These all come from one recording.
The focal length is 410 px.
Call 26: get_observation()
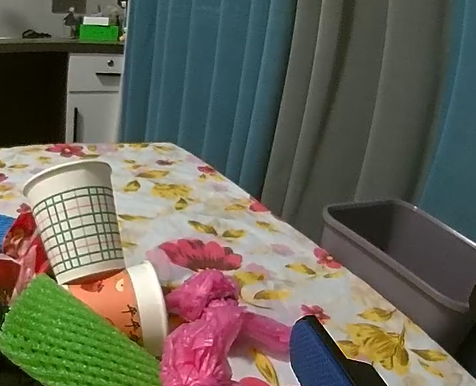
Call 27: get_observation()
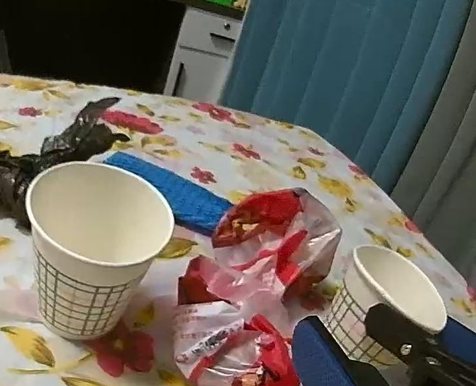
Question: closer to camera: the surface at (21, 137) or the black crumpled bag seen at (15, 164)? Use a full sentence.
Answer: Comparing the surface at (21, 137) with the black crumpled bag seen at (15, 164), the nearer to the camera is the black crumpled bag seen at (15, 164).

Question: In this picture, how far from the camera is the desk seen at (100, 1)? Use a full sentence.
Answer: From the lens, the desk seen at (100, 1) is about 1334 mm away.

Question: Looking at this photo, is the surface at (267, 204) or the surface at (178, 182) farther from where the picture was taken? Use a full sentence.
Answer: From the camera's viewpoint, the farther of the surface at (267, 204) and the surface at (178, 182) is the surface at (178, 182).

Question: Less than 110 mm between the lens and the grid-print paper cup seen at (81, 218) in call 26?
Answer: No

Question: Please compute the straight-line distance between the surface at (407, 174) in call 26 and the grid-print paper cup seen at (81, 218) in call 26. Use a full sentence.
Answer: The direct distance between the surface at (407, 174) in call 26 and the grid-print paper cup seen at (81, 218) in call 26 works out to 543 mm.

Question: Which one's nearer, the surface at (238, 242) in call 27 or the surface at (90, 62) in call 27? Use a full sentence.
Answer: In the depth comparison of the surface at (238, 242) in call 27 and the surface at (90, 62) in call 27, the closer one is the surface at (238, 242) in call 27.

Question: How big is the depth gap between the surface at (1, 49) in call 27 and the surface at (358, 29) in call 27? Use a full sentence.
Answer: The depth of the surface at (1, 49) in call 27 exceeds that of the surface at (358, 29) in call 27 by 395 mm.

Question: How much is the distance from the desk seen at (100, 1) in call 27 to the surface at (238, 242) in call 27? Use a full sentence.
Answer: Going straight from the desk seen at (100, 1) in call 27 to the surface at (238, 242) in call 27 covers 1386 mm.

